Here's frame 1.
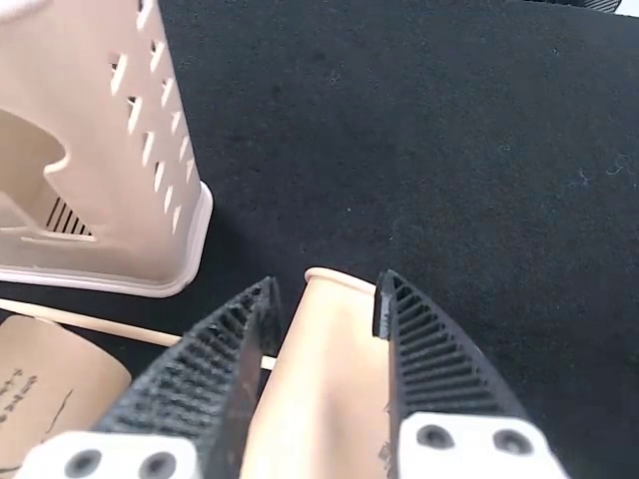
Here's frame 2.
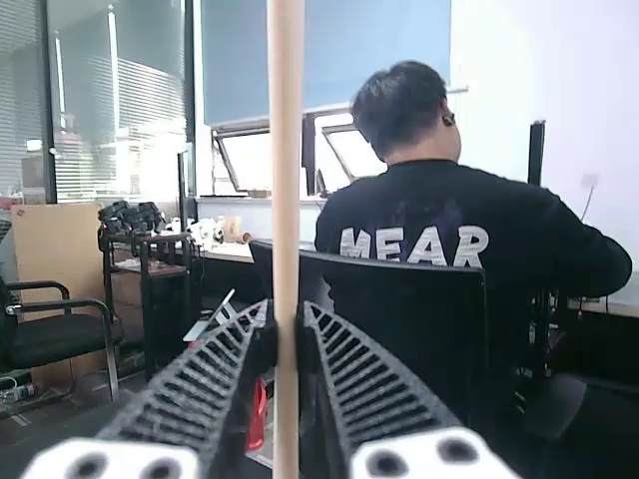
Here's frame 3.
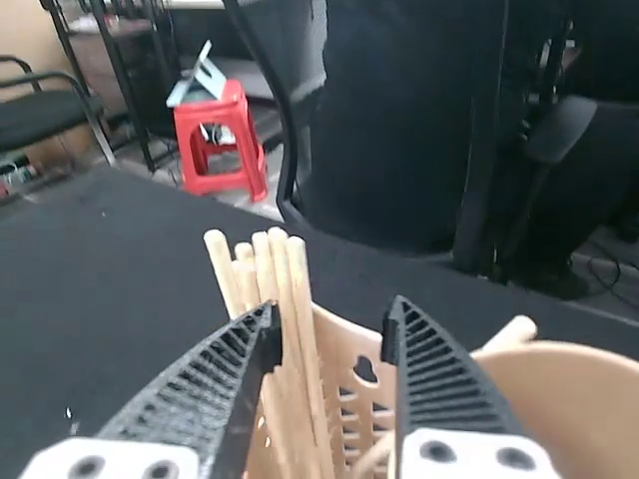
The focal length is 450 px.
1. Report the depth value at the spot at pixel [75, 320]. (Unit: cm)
38.9 centimeters
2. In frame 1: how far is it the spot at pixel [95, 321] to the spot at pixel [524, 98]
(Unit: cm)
28.4 centimeters
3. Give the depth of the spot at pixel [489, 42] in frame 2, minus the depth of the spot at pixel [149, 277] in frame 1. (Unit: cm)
121.5 centimeters
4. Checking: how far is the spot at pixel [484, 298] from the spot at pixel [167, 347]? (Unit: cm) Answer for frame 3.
24.5 centimeters
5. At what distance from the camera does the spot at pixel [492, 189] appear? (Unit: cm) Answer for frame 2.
69.2 centimeters
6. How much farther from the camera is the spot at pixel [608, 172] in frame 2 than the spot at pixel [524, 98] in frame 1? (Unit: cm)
101.0 centimeters
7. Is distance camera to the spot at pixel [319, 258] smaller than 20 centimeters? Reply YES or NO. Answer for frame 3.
NO
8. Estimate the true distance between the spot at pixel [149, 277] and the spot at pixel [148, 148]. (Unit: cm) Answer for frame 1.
8.5 centimeters
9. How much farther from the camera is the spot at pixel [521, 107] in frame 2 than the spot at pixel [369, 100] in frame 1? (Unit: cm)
110.1 centimeters
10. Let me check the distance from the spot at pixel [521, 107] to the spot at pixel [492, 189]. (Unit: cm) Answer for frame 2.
85.3 centimeters
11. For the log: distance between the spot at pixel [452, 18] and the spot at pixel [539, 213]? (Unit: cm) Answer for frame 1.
16.6 centimeters
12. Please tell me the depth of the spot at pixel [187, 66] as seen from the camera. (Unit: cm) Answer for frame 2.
216.9 centimeters
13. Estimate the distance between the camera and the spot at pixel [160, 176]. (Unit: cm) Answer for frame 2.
211.0 centimeters
